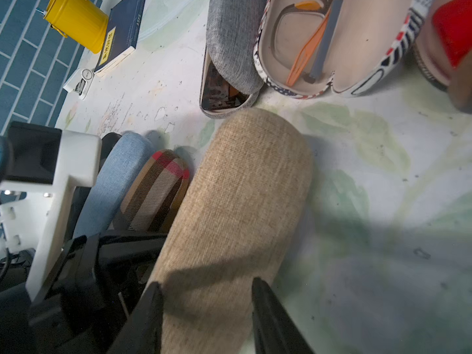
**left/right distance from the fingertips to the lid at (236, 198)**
1.4cm right

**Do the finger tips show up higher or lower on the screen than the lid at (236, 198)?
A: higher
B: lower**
B

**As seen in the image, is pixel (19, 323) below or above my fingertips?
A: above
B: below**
B

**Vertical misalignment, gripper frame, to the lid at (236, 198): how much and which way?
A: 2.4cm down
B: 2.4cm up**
B

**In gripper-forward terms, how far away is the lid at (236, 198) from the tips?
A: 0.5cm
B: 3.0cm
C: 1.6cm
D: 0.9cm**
B

